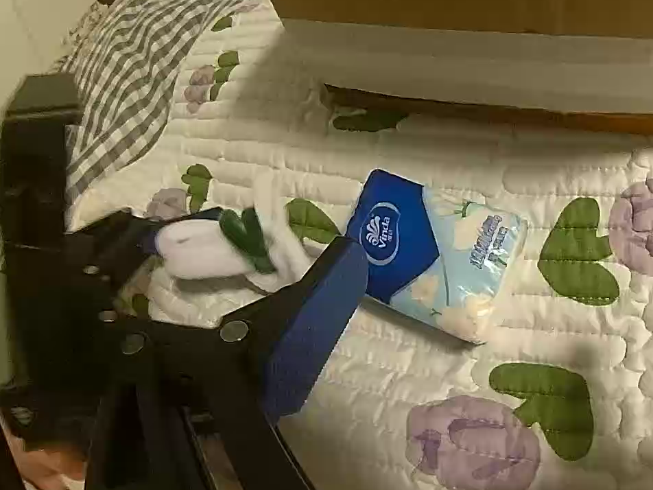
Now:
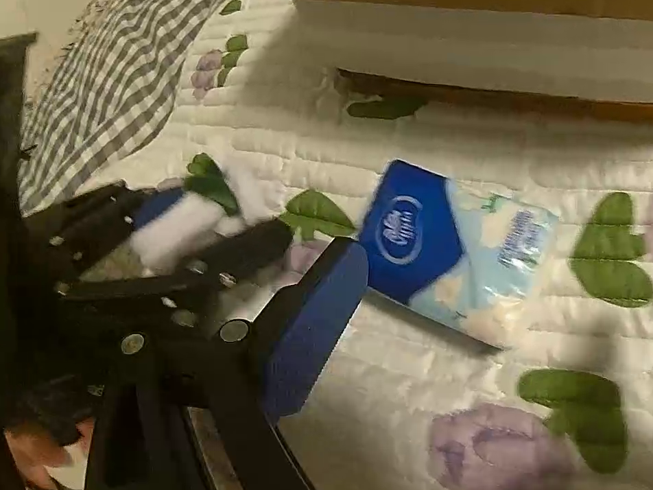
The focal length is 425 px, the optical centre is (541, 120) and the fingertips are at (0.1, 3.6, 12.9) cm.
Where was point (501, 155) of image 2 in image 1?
[475, 164]
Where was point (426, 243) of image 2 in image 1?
[403, 245]
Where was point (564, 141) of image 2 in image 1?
[535, 150]
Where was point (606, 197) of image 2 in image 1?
[572, 203]
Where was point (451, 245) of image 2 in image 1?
[427, 247]
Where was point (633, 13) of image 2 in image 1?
[592, 30]
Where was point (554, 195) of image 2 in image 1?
[524, 201]
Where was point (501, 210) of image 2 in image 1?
[473, 215]
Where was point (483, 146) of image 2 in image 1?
[459, 156]
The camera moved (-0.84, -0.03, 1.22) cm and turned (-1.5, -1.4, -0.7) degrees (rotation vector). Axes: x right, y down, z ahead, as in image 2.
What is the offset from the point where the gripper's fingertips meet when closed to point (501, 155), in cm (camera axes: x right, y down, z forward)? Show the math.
In image 1: (475, 164)
Lens distortion: small
With the camera's turn undone = (475, 164) rotated by (1.5, 1.4, 0.7) degrees = (485, 152)
Parallax in x = 485 − 501 = -16 px
Pixels from centre = 485 − 541 = -56 px
Depth = (focal length × move right − pixels from centre × move ahead) ÷ parallax = (425 × (-0.84) − (-56) × 1.22) ÷ (-16) = (-357 − (-68.32)) ÷ (-16) = -288.68 ÷ (-16) = 18.0 cm
Right of the camera = (x − centre x) × depth ÷ focal length = (501 − 541) × 18.0 ÷ 425 = -1.7 cm
Down from the camera = (y − centre y) × depth ÷ focal length = (155 − 120) × 18.0 ÷ 425 = 1.5 cm
Offset = (right, down, depth) − fingertips = (-1.7, 1.5, 18.0) − (0.1, 3.6, 12.9) = (-1.8, -2.1, 5.1) cm
If I closed now, would that point be between the fingertips? no
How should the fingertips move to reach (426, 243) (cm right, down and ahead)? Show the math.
In image 1: (403, 245)
Lens distortion: too large to triangulate
Estimated depth ≈ 14.4 cm
Right of the camera ≈ -4.1 cm
Down from the camera ≈ 4.4 cm
Offset = (right, down, depth) − fingertips = (-4.1, 4.4, 14.4) − (0.1, 3.6, 12.9) = (-4.2, 0.8, 1.5) cm
If I closed now, would that point be between the fingertips? maybe
